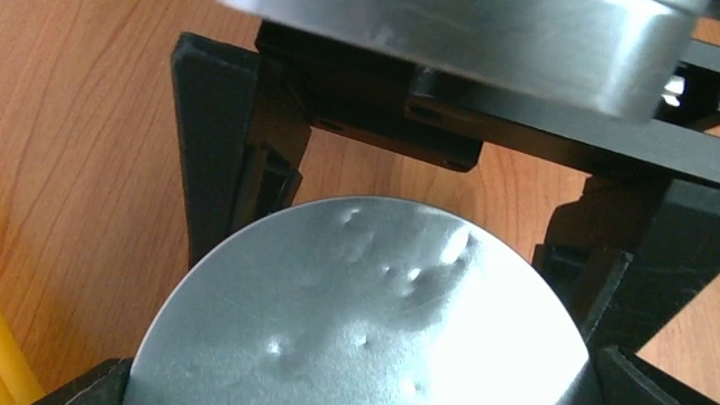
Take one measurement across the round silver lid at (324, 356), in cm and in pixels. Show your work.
Real span ≈ 7.8 cm
Edge pixels: (136, 356), (587, 356)
Span in the image = 587 − 136 = 451 px
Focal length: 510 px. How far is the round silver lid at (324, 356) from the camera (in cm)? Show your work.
Distance from the camera = focal length × real span / span in the image = 510 × 7.8 / 451 = 8.8 cm
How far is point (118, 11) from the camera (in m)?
0.27
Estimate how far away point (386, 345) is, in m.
0.09
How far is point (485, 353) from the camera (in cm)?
8.7
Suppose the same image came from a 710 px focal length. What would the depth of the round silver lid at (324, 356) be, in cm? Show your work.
Distance from the camera = focal length × real span / span in the image = 710 × 7.8 / 451 = 12.3 cm
